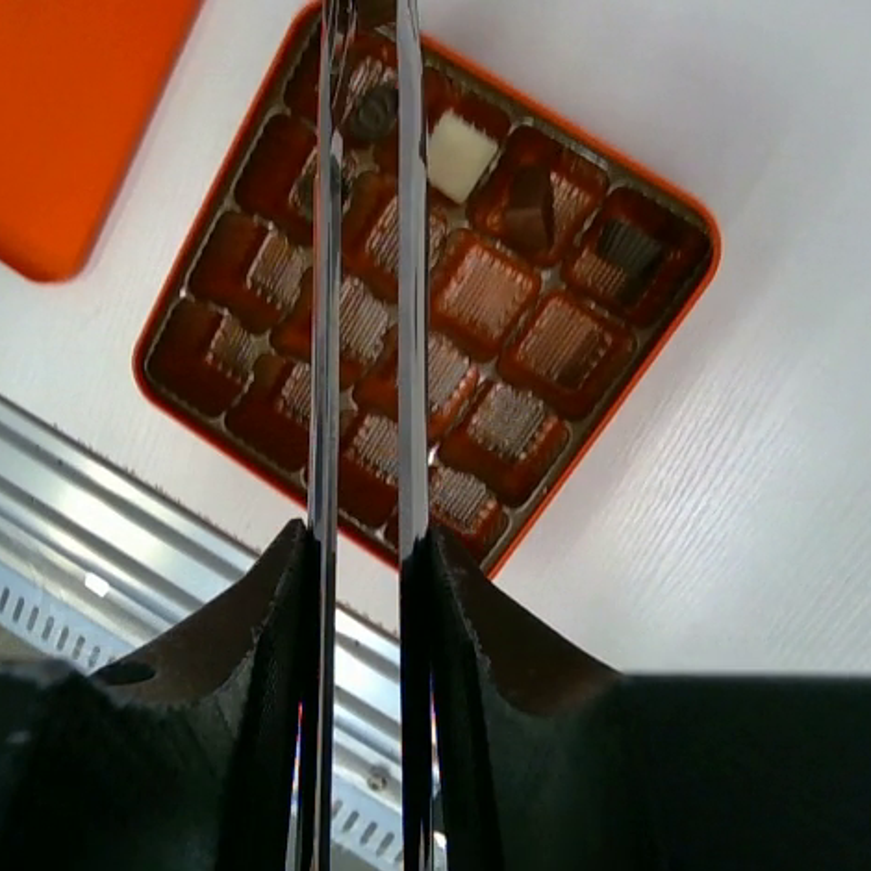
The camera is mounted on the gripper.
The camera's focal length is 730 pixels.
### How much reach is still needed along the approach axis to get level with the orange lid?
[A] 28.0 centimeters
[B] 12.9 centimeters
[A] 28.0 centimeters

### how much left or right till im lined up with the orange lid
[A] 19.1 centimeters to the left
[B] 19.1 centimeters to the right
[A] 19.1 centimeters to the left

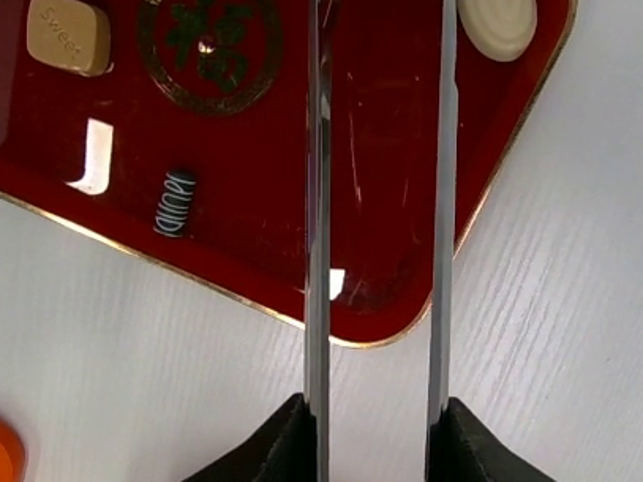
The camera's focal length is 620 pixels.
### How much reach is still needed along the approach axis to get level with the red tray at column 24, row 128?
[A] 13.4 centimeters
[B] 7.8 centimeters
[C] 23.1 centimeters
[A] 13.4 centimeters

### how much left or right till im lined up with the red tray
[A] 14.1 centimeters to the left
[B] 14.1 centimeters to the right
[A] 14.1 centimeters to the left

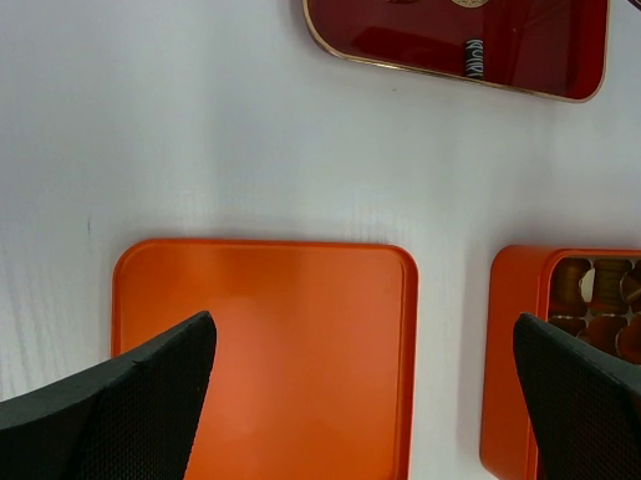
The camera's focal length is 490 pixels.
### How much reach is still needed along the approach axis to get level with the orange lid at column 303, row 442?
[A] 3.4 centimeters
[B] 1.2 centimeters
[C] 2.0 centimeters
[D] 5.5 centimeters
[A] 3.4 centimeters

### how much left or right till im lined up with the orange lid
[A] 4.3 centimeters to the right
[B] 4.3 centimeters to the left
[B] 4.3 centimeters to the left

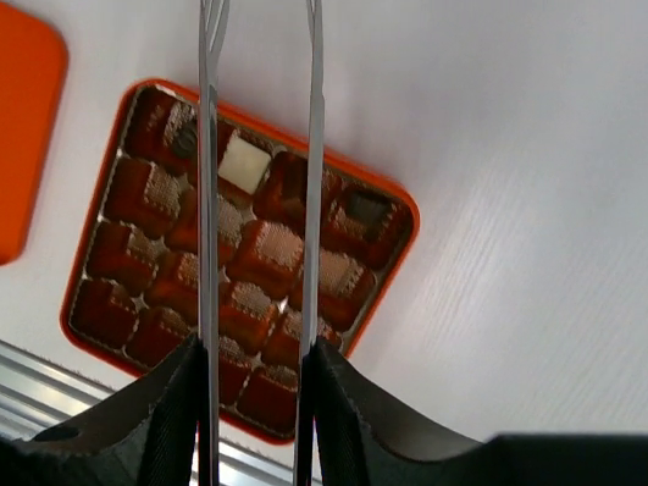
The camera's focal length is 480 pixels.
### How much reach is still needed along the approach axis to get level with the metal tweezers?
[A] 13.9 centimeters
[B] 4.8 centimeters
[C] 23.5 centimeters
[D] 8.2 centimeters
[C] 23.5 centimeters

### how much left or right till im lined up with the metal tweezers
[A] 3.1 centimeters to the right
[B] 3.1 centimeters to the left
[B] 3.1 centimeters to the left

